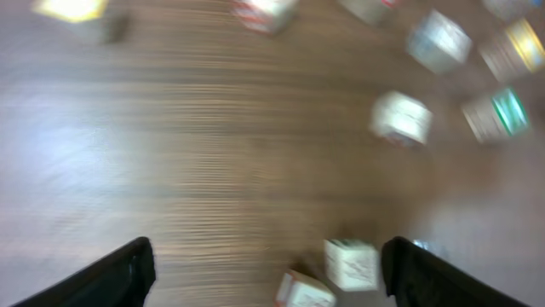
Is it the spot at x=425, y=272 or the spot at x=309, y=46 that's farther from the camera?
the spot at x=309, y=46

Is it the spot at x=204, y=286 or the spot at x=496, y=241 that's farther from the camera?
the spot at x=496, y=241

How far does the camera sit from the spot at x=241, y=96?
around 23.4 centimetres

the camera and the spot at x=318, y=140 more than 30 centimetres apart? Answer yes or no.
no

What is the distance between the spot at x=204, y=286 and the spot at x=241, y=96, measured point to point?
around 15.5 centimetres

Estimate the camera's range to the spot at x=465, y=243.
around 25.9 centimetres

Measure how far the spot at x=318, y=140 and the spot at x=465, y=243 are from each other.
around 17.2 centimetres

